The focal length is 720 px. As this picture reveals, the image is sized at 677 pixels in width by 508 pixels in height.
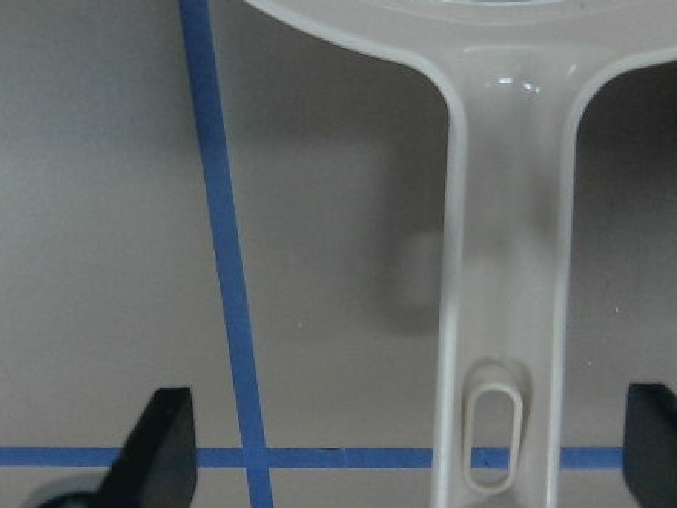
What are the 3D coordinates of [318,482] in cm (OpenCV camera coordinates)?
(-0.8, 9.2, 29.6)

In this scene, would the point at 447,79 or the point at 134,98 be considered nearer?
the point at 447,79

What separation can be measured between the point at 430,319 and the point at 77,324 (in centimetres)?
13.5

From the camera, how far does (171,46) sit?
0.237 m

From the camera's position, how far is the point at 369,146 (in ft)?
0.795

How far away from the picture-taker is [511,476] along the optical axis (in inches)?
7.36

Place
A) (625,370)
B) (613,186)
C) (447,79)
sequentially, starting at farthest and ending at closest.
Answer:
1. (625,370)
2. (613,186)
3. (447,79)

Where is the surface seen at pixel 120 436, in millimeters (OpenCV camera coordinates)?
(-88, 74, 297)

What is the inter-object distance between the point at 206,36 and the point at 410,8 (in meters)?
0.068

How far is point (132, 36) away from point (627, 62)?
0.156 meters

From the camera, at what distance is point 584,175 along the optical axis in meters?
0.238

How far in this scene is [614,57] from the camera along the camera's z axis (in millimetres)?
169

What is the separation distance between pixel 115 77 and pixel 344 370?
0.134 meters

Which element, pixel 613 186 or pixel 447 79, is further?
pixel 613 186

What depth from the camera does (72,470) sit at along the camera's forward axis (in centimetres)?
30.6

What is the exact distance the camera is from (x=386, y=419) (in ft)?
0.923

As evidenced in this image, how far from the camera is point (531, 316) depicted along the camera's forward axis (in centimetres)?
18.4

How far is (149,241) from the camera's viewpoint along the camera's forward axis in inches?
10.41

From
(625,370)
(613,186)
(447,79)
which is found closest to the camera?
(447,79)

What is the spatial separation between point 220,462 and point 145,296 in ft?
0.251

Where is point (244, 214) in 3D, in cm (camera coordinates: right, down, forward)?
(-3.3, -1.4, 25.7)

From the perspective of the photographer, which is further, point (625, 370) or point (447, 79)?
point (625, 370)

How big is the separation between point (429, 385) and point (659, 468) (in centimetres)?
15.0
